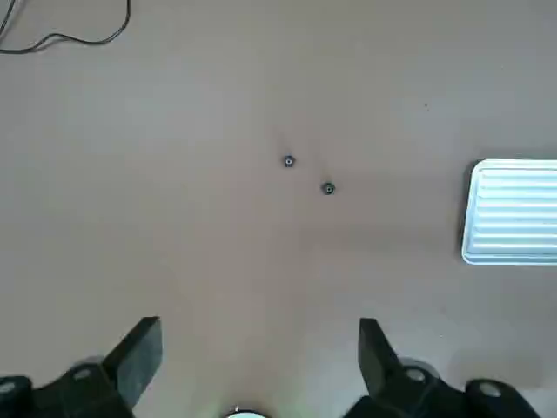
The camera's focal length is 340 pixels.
Answer this for the image: the surface at (69, 106) closer to the camera than the surface at (238, 374)?
Answer: yes
Checking: how far is the surface at (265, 377) from my camera right now?
Answer: 695 mm
I'd like the distance from the camera to the surface at (139, 105).
Answer: 581 mm
What's the distance to the surface at (399, 147) from the camera position?
Answer: 603 mm
